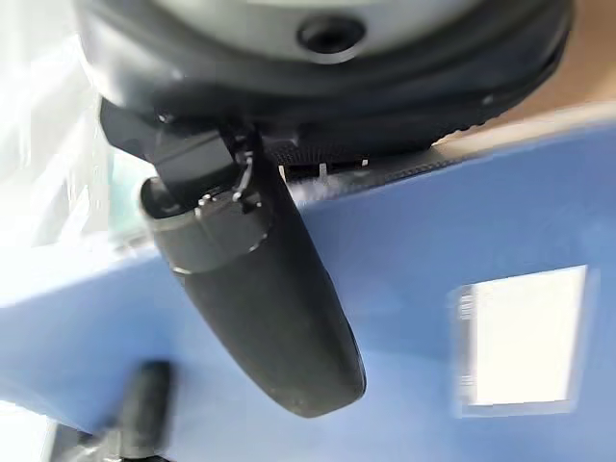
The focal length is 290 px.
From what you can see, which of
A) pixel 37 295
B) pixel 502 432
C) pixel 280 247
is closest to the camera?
pixel 280 247

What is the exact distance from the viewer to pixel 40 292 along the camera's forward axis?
0.09 metres

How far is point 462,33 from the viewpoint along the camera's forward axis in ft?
0.14

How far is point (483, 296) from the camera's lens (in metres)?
0.09

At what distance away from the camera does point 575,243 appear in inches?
3.20

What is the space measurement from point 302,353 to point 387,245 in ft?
0.12

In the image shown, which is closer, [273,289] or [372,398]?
[273,289]

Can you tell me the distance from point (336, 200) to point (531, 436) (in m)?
0.14

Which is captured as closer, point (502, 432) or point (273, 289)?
point (273, 289)

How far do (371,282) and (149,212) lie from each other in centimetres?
6.3

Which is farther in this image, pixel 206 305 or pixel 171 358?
pixel 171 358

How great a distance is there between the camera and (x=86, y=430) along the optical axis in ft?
0.44

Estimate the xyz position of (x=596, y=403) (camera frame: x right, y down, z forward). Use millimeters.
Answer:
(118, 67, 116)

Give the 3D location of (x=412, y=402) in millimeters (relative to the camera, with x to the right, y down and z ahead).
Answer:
(43, 66, 118)

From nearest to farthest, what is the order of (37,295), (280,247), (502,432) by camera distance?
(280,247), (37,295), (502,432)

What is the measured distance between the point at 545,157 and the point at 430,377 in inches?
3.31

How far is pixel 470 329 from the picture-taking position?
9.9 cm

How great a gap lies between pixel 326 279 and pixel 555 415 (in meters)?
0.13

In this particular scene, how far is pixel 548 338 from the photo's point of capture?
100 mm

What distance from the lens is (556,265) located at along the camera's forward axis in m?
0.09

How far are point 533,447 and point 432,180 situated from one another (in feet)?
0.48

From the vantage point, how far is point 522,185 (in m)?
0.07

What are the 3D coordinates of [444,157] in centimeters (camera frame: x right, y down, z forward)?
(3.5, -2.1, 7.4)
